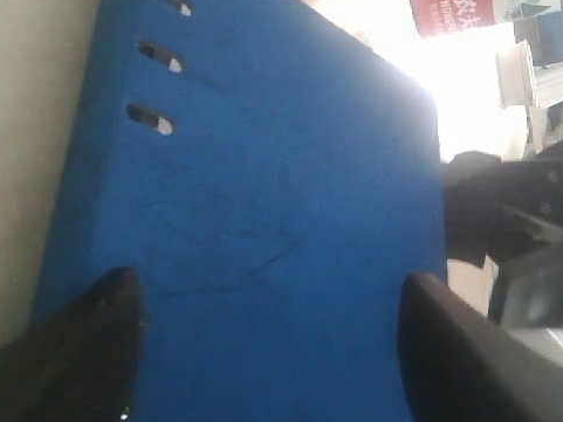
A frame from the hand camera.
(1) Depth ordering question: the cover at (267, 164) in front of the spot at pixel (19, 64) relative to the camera?
A: No B: Yes
Solution: A
(2) Is the spot at pixel (53, 256) nearer the camera than the spot at pixel (280, 284), or is it the reverse?
A: the spot at pixel (53, 256) B: the spot at pixel (280, 284)
Solution: A
(3) Find the depth of the spot at pixel (89, 27).
A: 12 cm B: 26 cm C: 17 cm
Solution: C
(4) Please report the distance between the lens and the spot at pixel (89, 76).
A: 58 cm B: 9 cm C: 31 cm D: 16 cm
Solution: D
(5) The spot at pixel (73, 25) — depth?
A: 77 cm B: 36 cm C: 17 cm D: 164 cm
Solution: C
(6) How far back from the lens is the spot at pixel (32, 83)?
A: 15 cm B: 9 cm
Solution: A
